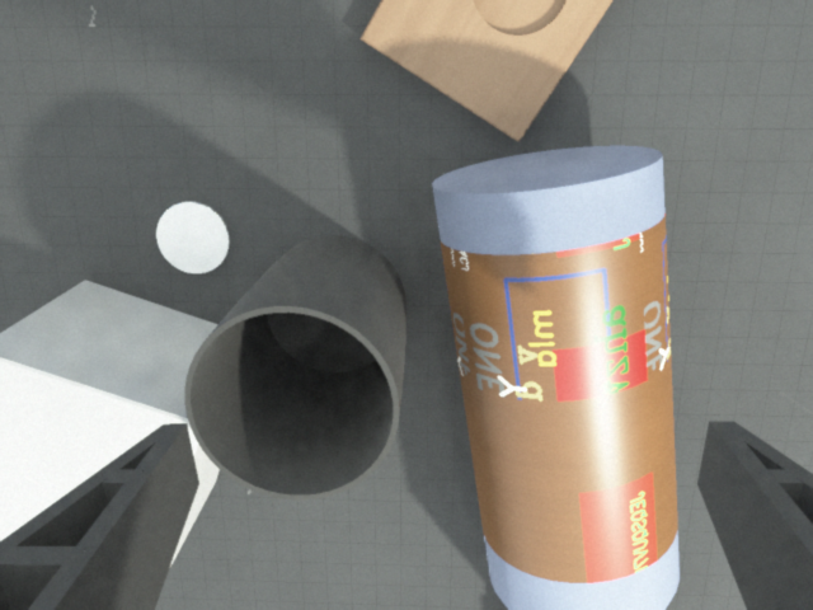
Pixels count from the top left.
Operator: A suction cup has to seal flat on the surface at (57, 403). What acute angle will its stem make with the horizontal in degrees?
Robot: 90
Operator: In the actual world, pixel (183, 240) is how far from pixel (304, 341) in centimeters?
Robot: 5.1
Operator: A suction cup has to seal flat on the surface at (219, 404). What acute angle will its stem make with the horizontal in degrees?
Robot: 0
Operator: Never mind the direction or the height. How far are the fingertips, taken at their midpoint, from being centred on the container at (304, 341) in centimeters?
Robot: 3.6
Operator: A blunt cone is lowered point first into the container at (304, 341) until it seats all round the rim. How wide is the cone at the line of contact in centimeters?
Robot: 4.8
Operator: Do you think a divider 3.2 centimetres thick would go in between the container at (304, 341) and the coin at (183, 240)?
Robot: no
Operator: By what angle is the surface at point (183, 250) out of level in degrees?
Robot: 0
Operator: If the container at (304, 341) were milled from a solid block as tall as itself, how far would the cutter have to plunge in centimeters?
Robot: 6.9
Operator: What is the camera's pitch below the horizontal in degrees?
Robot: 70
